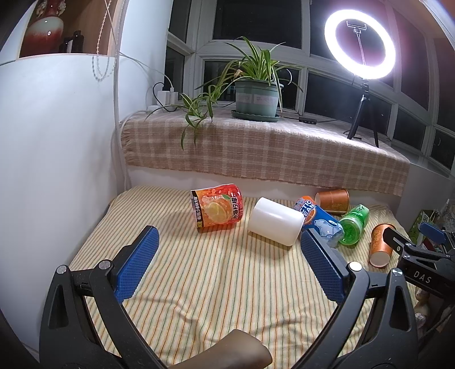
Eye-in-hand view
Q: Exceeds 17 cm in width: the orange snack can @ 215,205?
a) No b) Yes
A: a) No
Q: Please compute the straight-line distance between the green bottle @ 354,222 and the orange snack can @ 215,205.
a) 29.4 cm b) 50.0 cm
A: a) 29.4 cm
